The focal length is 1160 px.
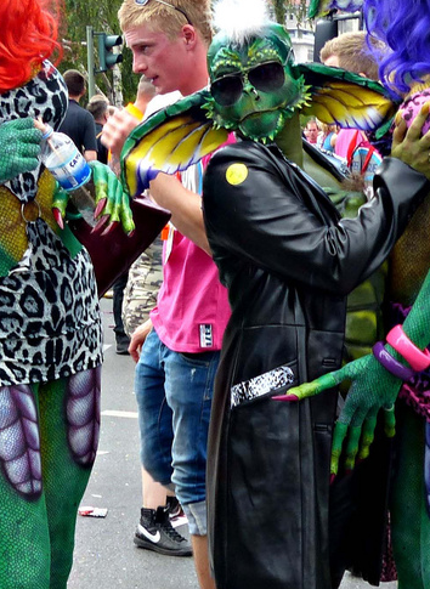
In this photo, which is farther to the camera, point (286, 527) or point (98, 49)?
point (98, 49)

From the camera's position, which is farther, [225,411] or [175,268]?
[175,268]

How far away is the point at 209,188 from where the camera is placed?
227 centimetres

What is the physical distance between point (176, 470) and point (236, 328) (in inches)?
63.3

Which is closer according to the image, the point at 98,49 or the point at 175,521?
the point at 98,49

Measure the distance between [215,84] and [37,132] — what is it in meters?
0.37

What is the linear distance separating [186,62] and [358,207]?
50.4 inches

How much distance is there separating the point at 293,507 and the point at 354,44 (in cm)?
259

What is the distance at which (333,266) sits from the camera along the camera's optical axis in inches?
86.7

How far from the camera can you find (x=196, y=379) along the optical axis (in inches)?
149

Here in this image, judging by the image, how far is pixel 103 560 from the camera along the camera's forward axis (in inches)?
187

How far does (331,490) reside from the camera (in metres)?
2.42

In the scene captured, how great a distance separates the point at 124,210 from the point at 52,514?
2.25 ft

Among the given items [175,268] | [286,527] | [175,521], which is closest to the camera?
[286,527]

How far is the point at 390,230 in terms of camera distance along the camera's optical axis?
2.27 m

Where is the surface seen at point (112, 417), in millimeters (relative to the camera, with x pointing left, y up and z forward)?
(636, -761, 7144)

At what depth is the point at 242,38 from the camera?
2.30 meters

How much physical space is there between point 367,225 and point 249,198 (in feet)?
0.77

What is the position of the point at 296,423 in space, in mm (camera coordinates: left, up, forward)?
(-163, -256, 2293)

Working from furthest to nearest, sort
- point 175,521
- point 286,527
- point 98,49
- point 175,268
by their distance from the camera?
point 175,521, point 175,268, point 98,49, point 286,527

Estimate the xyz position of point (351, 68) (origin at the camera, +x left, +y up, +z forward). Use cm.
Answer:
(-51, 84, 437)

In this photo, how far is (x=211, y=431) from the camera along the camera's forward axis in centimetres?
247

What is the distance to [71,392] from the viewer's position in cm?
254
